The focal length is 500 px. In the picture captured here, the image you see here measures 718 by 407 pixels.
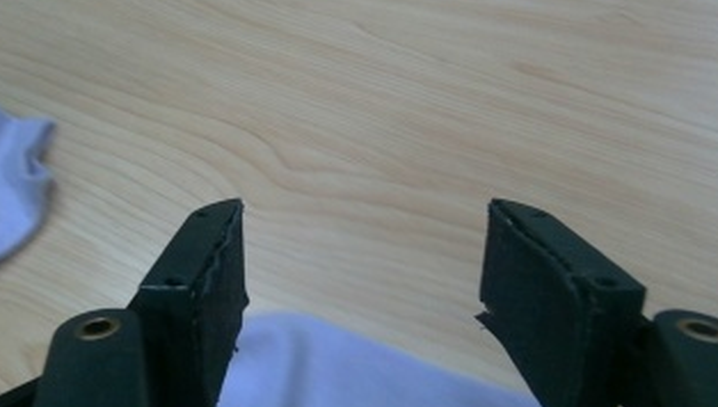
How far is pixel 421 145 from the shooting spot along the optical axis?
0.751 feet

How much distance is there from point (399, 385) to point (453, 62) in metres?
0.168

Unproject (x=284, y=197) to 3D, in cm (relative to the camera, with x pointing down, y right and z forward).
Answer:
(-0.2, -3.3, 21.4)

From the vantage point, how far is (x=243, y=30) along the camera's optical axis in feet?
0.949

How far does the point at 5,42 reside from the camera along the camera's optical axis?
29.8 centimetres

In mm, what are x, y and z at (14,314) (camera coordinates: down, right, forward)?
(44, -136, 186)

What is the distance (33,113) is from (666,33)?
1.106ft

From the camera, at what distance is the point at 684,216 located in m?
0.201

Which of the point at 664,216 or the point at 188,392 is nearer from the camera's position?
the point at 188,392

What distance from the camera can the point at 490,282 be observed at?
0.104 metres

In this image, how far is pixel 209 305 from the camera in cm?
7.4

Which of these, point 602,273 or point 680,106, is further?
point 680,106

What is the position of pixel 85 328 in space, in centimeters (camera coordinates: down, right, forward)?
(1.7, -3.8, 6.5)

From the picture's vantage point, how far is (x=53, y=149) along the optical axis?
239 millimetres

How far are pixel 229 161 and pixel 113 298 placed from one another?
0.258 feet

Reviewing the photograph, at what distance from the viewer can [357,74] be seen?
260mm

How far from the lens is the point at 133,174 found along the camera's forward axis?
22.7cm

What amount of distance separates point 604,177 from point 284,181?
135 mm

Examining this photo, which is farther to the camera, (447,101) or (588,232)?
(447,101)

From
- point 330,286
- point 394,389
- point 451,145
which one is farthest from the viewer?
point 451,145

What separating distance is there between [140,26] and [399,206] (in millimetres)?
208

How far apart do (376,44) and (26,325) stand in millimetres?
214

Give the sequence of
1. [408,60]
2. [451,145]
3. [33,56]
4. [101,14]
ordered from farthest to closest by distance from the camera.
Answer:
[101,14]
[33,56]
[408,60]
[451,145]
